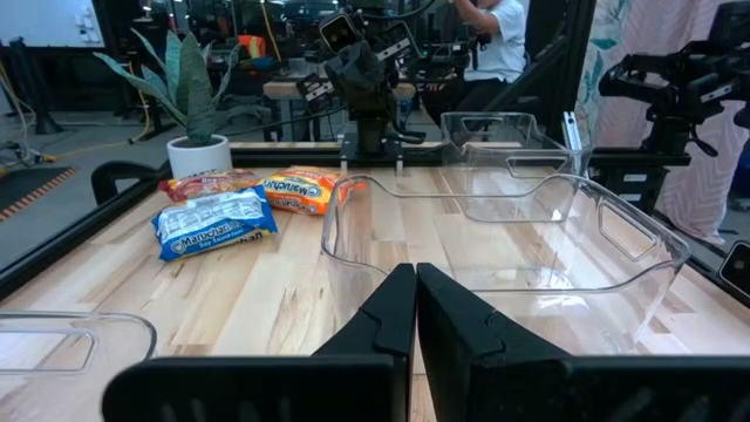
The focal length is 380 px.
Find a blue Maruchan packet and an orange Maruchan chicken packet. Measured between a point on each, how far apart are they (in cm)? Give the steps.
Blue Maruchan packet: pixel (217, 220), depth ≈ 47.0 cm
Orange Maruchan chicken packet: pixel (300, 186), depth ≈ 56.7 cm
Offset in the image plane ≈ 9.7 cm
Depth offset = 56.7 - 47.0 = 9.7 cm
Straight-line distance = sqrt(offset in the image plane^2 + depth offset^2) = sqrt(9.7^2 + 9.7^2) = 13.7 cm
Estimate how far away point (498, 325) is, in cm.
6.8
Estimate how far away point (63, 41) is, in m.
4.27
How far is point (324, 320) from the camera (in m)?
0.36
